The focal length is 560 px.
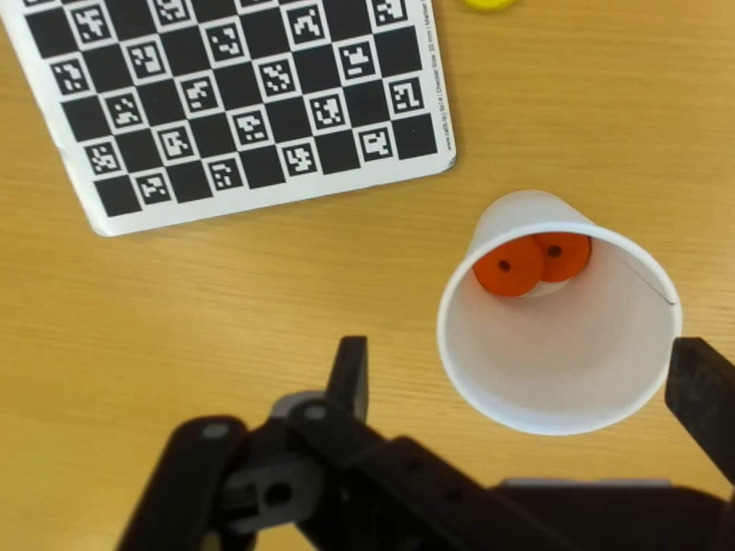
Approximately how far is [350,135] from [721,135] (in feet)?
0.599

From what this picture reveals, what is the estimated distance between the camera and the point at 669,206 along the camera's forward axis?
0.917ft

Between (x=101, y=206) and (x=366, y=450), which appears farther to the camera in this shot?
(x=101, y=206)

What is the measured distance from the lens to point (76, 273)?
1.163 feet

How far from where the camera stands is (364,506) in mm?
93

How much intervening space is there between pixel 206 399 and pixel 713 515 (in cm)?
33.4

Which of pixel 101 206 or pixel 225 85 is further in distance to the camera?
pixel 101 206

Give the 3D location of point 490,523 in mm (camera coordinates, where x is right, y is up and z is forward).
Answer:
(17, -34, 75)

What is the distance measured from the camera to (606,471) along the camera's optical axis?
1.137 ft

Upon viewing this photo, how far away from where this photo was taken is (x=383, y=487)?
8.6cm

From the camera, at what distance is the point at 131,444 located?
0.399 metres

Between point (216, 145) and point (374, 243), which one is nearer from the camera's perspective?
point (216, 145)

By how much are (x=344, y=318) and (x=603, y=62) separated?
0.194 m

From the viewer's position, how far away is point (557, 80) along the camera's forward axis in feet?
0.874

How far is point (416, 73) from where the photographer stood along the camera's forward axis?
0.882 feet

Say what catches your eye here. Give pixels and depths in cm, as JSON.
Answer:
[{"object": "white cup", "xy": [562, 360], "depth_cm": 24.8}]

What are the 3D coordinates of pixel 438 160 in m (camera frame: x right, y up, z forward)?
(0.036, 0.058, 0.283)

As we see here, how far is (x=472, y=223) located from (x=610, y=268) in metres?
0.076
